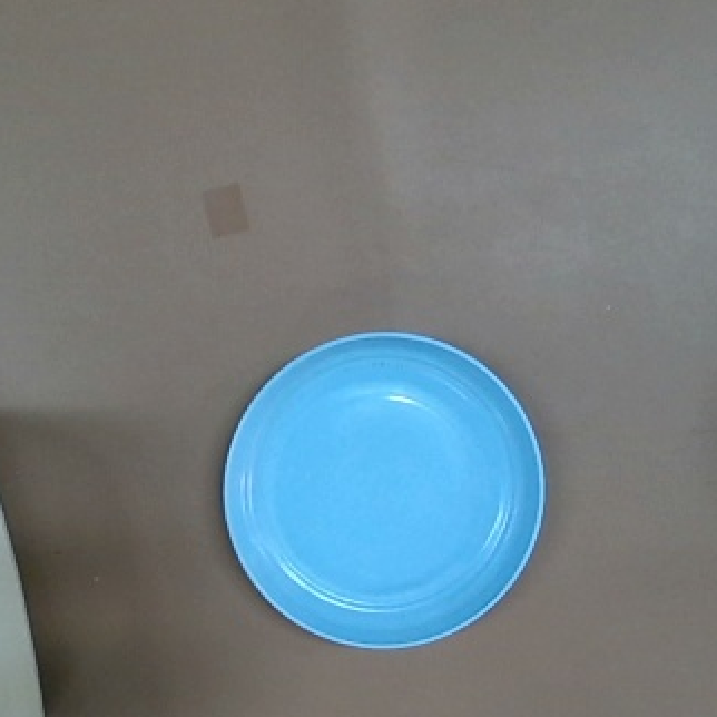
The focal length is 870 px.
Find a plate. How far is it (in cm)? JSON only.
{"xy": [381, 493], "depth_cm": 55.2}
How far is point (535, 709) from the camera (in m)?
0.575
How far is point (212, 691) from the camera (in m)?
0.573
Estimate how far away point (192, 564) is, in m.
0.564
